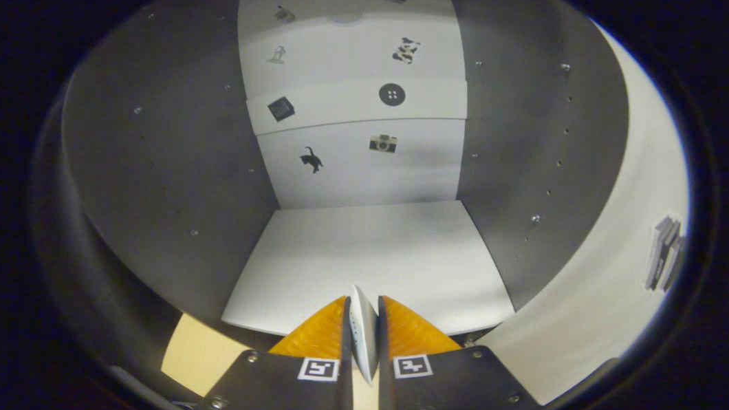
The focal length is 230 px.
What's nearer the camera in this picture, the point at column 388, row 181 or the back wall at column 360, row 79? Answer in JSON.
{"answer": "back wall at column 360, row 79"}
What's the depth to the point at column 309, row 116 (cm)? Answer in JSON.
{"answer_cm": 34.5}
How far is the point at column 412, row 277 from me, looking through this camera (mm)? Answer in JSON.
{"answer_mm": 268}
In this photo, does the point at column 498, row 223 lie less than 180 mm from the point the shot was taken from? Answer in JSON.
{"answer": false}
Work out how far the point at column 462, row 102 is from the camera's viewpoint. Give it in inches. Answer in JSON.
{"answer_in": 12.4}
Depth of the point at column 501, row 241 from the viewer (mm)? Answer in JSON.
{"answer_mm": 247}
